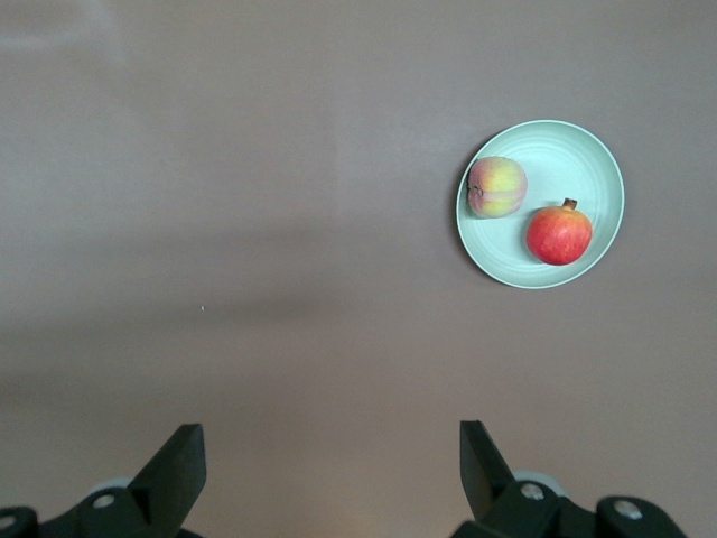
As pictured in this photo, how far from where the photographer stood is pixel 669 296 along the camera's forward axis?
623mm

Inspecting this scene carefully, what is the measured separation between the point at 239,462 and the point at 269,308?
0.861 ft

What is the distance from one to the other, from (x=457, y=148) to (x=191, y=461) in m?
0.55

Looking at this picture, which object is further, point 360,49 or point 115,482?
point 115,482

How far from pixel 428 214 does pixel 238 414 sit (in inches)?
16.64

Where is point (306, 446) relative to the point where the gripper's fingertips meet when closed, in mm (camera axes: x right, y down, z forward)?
(-76, 218, 519)

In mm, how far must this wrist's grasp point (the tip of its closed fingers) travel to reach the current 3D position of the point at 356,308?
476

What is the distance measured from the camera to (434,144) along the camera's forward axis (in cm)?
59.5

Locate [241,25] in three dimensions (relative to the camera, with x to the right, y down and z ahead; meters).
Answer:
(-0.159, -0.326, 0.570)

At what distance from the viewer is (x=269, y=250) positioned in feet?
2.06

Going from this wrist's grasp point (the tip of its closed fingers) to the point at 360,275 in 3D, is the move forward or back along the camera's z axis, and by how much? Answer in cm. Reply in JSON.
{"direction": "forward", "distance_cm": 46.6}

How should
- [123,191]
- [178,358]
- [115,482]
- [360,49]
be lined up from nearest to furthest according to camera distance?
[360,49]
[123,191]
[178,358]
[115,482]

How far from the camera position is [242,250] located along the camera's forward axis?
0.63 m

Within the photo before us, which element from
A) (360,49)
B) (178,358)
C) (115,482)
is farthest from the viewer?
(115,482)

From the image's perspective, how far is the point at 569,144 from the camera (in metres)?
0.58

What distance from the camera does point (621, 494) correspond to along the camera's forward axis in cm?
68.4

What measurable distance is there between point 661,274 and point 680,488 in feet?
1.15

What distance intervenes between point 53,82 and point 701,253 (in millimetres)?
937

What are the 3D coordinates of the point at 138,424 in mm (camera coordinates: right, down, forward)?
(-354, 244, 683)

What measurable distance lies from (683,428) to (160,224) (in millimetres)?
845

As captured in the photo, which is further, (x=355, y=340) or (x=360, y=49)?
(x=355, y=340)

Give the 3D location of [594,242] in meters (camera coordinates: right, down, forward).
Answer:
(0.325, -0.039, 0.601)

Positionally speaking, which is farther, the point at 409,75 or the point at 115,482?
the point at 115,482

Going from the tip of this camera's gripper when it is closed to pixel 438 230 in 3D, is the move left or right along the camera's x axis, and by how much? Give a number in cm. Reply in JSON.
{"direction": "right", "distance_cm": 12.0}

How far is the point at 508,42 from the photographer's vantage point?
0.57m

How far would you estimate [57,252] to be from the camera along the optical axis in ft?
2.08

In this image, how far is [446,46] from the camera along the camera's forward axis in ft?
1.87
